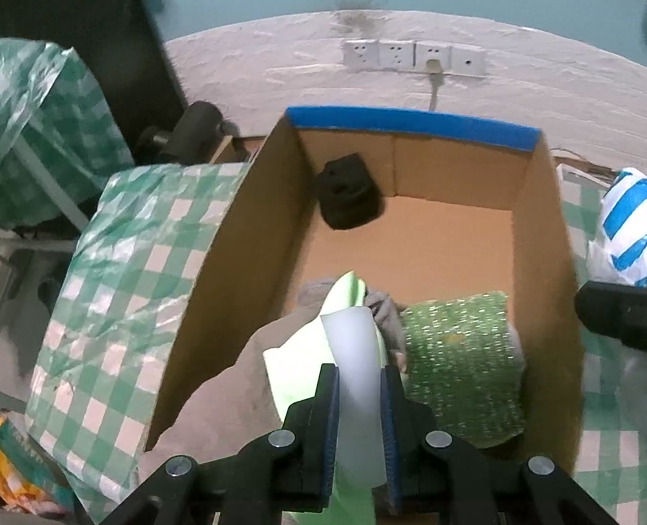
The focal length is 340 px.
Operator: Hey, which is nearer the camera, the point at (595, 455) or the point at (621, 255)?
A) the point at (595, 455)
B) the point at (621, 255)
Robot: B) the point at (621, 255)
Operator: The point at (559, 438) — depth?
A) 0.127 metres
B) 0.059 metres
C) 0.027 metres
D) 0.013 metres
Robot: A) 0.127 metres
Operator: Estimate depth: the point at (476, 304).
A) 0.211 metres
B) 0.070 metres
C) 0.366 metres
D) 0.122 metres
Robot: A) 0.211 metres
Operator: How far off is the point at (592, 270) from whoever took this picture?
A) 0.061 metres
B) 0.205 metres
C) 0.137 metres
D) 0.091 metres
Robot: D) 0.091 metres
Operator: Which one's nearer, the point at (609, 416) or the point at (494, 464)?
A) the point at (609, 416)
B) the point at (494, 464)
Robot: B) the point at (494, 464)
Operator: Distance between the point at (592, 270) and the point at (609, 416) please
A) 0.145 metres
B) 0.219 metres
C) 0.096 metres
Robot: B) 0.219 metres
